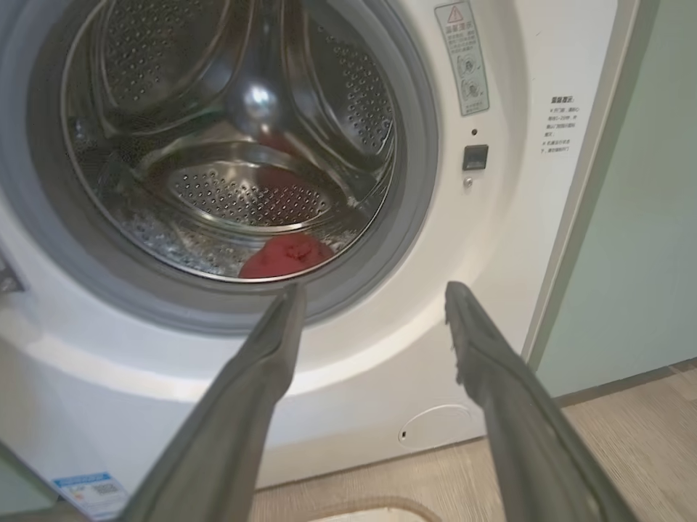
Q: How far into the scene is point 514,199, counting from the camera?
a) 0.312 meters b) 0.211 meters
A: a
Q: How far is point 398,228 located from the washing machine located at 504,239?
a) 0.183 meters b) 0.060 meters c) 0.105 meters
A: c
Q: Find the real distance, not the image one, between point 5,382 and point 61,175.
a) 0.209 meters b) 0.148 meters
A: a
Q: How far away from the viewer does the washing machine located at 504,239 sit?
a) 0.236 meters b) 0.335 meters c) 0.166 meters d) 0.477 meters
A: b
